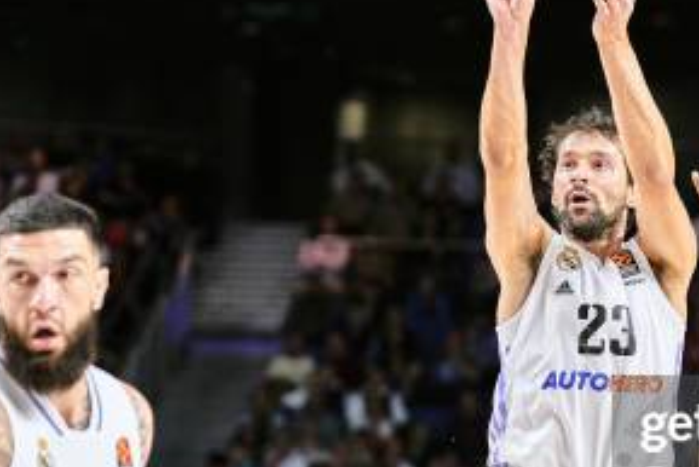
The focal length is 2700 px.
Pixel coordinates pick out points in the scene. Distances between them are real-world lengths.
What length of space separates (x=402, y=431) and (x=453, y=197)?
6.04 metres

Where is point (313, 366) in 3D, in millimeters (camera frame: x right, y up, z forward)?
(-361, -1324, 26888)

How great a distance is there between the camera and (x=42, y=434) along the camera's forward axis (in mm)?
7183

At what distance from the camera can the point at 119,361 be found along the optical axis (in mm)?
27970

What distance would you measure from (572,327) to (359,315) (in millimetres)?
17399

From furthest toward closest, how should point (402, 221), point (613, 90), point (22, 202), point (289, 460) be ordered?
1. point (402, 221)
2. point (289, 460)
3. point (613, 90)
4. point (22, 202)

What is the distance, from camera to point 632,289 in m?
10.1

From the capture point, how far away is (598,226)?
1009 centimetres

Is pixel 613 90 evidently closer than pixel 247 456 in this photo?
Yes

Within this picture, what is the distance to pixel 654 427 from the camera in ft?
32.7

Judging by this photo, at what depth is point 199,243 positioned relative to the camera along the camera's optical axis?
3360 cm

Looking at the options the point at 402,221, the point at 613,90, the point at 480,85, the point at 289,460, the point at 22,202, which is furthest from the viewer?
the point at 480,85

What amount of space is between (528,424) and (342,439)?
15.1 m

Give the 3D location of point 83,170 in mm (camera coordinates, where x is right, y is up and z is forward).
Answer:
(-2958, 699, 30241)

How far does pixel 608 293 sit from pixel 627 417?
47cm

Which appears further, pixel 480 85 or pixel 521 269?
pixel 480 85

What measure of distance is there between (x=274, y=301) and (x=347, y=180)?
234cm

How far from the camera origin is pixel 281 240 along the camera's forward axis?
3543cm

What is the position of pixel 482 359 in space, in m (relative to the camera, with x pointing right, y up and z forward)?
(1.28, -1.21, 25.98)

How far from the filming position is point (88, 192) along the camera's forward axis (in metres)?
29.5

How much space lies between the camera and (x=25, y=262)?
7103 millimetres

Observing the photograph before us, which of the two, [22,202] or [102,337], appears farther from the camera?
[102,337]

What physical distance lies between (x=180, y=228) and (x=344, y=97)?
38.4 ft
